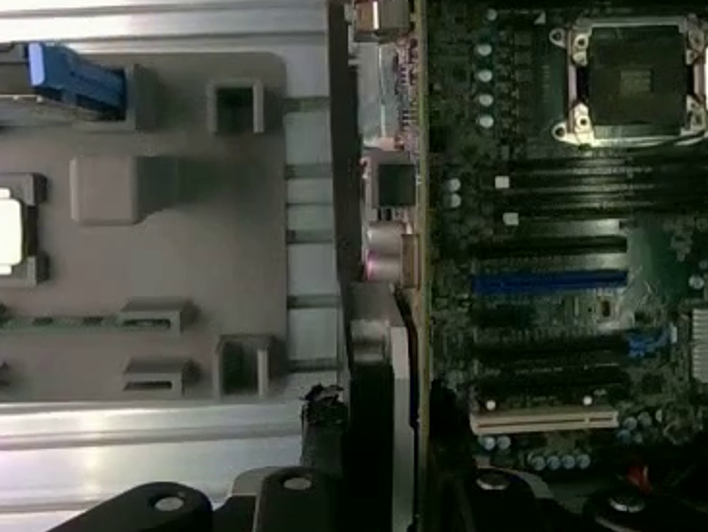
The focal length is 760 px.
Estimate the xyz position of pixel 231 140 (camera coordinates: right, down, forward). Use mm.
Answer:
(-73, -75, 448)

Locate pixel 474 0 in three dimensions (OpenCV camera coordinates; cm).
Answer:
(7.0, -15.3, 42.9)

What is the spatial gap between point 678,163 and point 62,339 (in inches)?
15.00

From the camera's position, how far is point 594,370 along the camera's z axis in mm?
465

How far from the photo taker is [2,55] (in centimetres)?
29.3

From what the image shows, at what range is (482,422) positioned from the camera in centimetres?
45.3

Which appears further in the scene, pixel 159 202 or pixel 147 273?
pixel 147 273

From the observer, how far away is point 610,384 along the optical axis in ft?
1.530

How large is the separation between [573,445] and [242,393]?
0.200 metres

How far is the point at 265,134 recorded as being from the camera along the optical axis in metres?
0.450

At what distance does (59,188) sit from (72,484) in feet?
0.599

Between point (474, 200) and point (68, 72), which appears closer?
point (68, 72)

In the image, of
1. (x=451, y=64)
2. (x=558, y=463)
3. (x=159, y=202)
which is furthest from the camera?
(x=558, y=463)

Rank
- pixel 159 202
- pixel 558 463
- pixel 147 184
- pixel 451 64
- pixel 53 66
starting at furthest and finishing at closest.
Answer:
pixel 558 463 > pixel 451 64 > pixel 159 202 > pixel 147 184 > pixel 53 66

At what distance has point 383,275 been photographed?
0.155 metres

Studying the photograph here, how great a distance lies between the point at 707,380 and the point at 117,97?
37.8cm

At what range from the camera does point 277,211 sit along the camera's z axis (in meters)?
0.457

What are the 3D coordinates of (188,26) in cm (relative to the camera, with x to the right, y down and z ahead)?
(-9.9, -14.3, 44.3)

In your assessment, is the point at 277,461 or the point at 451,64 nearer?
the point at 451,64

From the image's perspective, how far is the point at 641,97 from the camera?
0.441 m

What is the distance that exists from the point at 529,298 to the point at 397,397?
33.4 cm

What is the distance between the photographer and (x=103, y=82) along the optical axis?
368 mm

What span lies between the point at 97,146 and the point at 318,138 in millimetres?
131
